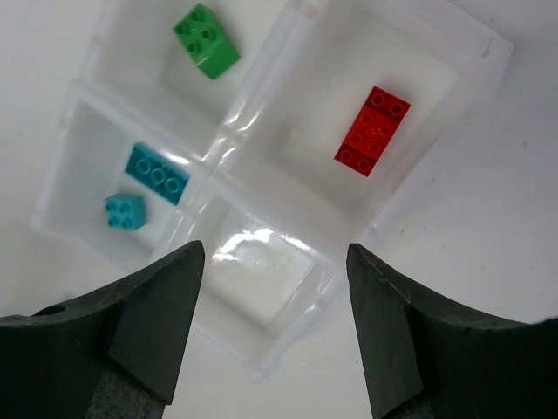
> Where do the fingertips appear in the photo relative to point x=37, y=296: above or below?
above
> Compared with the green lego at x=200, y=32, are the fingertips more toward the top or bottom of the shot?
bottom
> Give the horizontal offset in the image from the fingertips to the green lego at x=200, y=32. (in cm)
6.4 left
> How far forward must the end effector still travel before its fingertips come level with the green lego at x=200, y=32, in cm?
19.9
